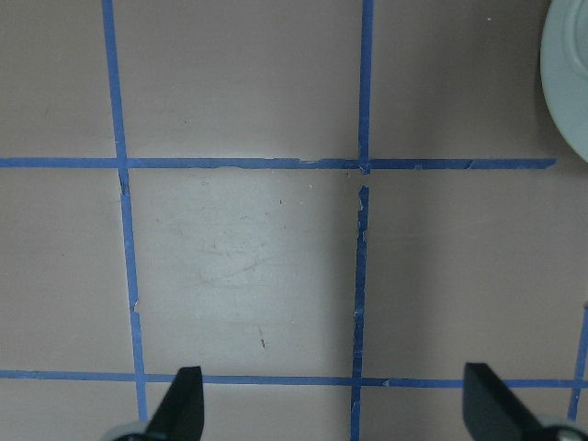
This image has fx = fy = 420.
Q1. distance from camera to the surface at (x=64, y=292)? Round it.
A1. It's about 45cm away.

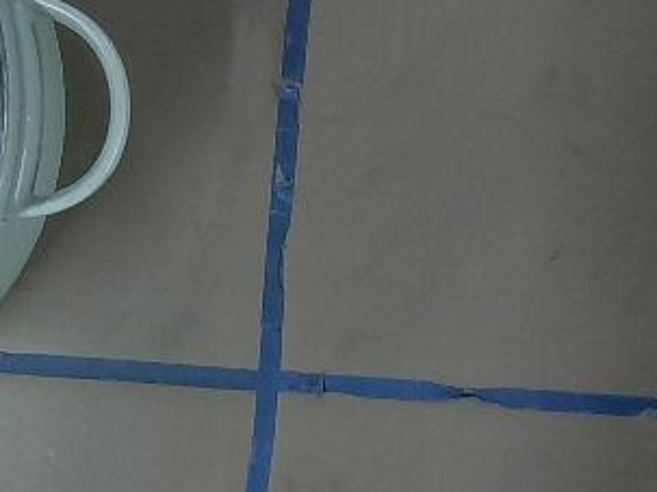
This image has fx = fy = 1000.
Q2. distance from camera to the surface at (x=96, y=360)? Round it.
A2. It's about 44cm away.

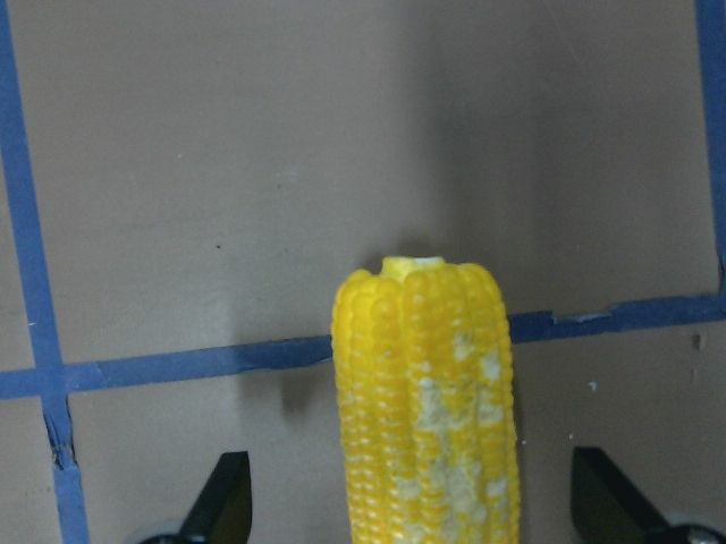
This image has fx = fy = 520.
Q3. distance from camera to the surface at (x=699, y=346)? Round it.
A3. It's about 18cm away.

